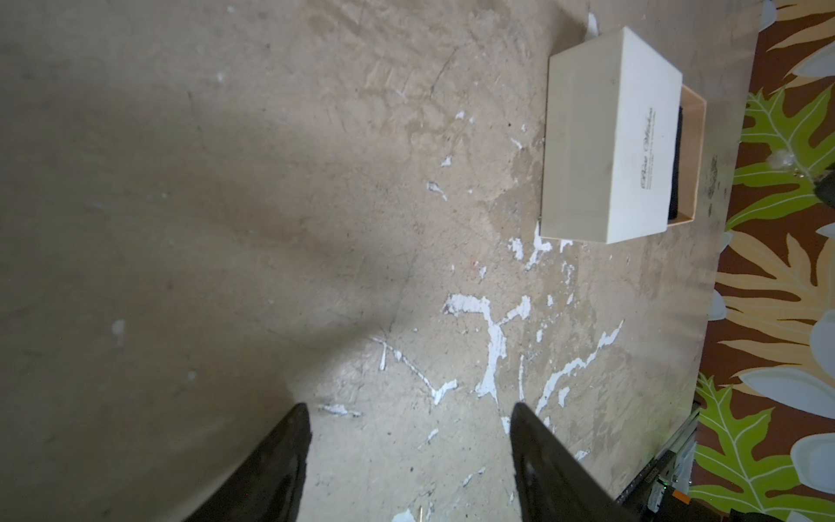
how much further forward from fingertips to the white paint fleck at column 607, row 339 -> Around 13.3cm.
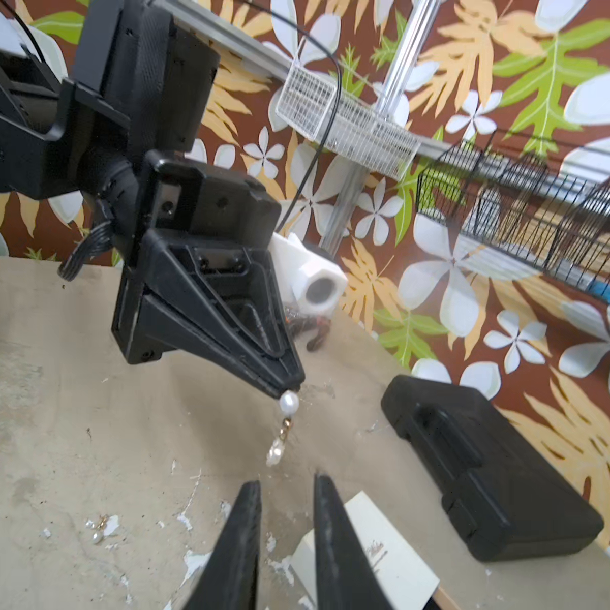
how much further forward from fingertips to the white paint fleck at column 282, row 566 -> Around 10.8cm.
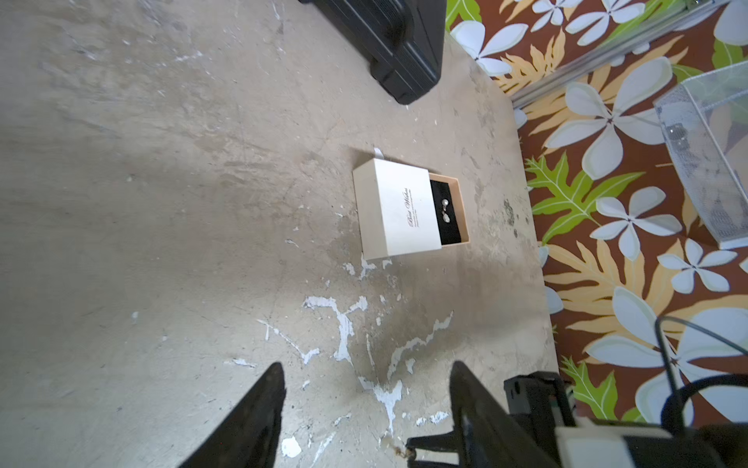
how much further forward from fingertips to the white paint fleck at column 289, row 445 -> Around 4.3cm.
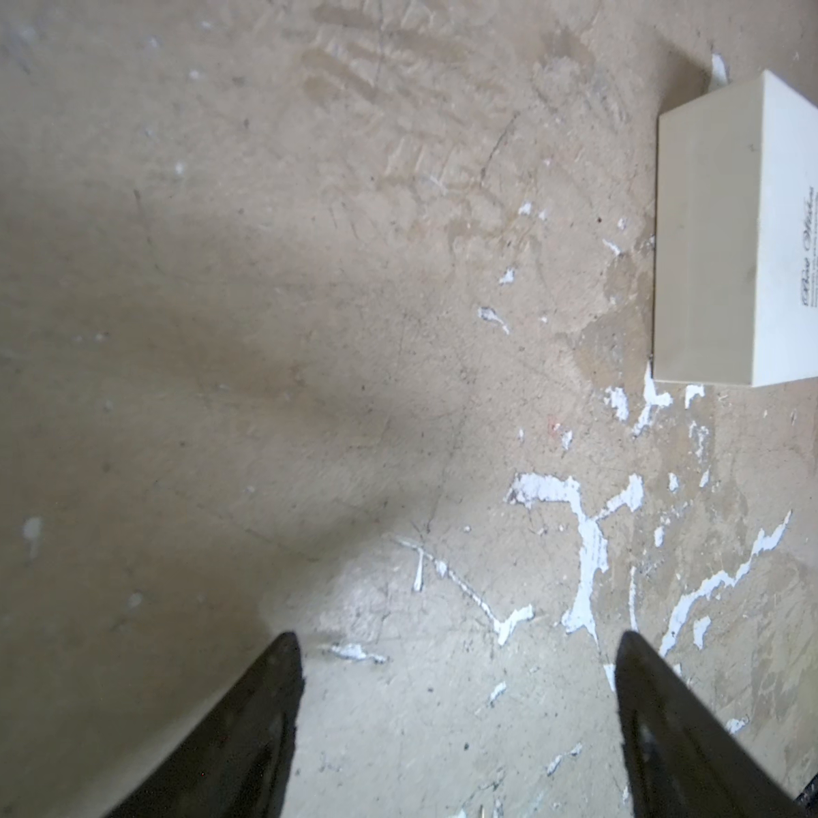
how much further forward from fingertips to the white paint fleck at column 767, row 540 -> Around 13.3cm.
